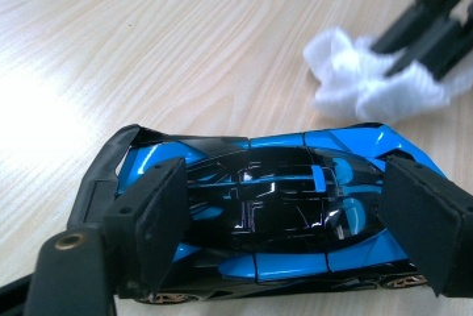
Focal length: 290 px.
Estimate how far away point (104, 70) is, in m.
0.203
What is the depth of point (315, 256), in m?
0.088
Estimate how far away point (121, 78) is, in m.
0.197
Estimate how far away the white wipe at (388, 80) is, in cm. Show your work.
Actual span ≈ 7.8 cm
Opposite edges: (310, 69), (462, 92)
Span in the image = √((462 - 310)² + (92 - 69)²) = 154 px
Depth = focal length · actual span / span in the image = 290 · 7.8 / 154 = 14.7 cm
